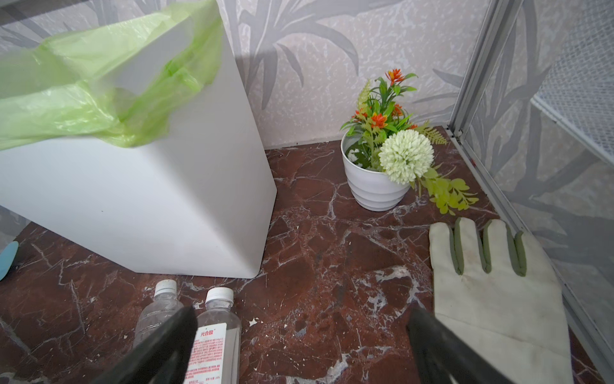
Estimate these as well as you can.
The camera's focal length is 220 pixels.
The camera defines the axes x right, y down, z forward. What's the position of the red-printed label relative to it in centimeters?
(-12.1, 18.0, 28.1)
